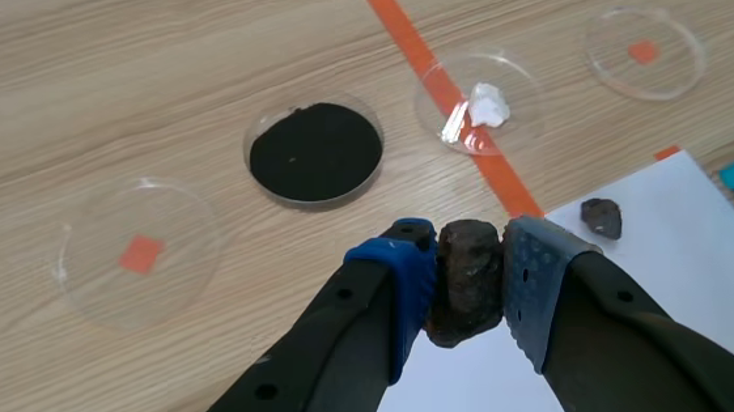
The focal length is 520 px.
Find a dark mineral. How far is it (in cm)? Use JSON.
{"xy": [463, 293], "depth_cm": 13.2}
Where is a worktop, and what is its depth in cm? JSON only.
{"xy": [156, 50], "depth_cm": 35.8}
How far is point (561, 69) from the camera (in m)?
0.373
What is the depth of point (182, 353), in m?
0.268
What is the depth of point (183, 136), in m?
0.328
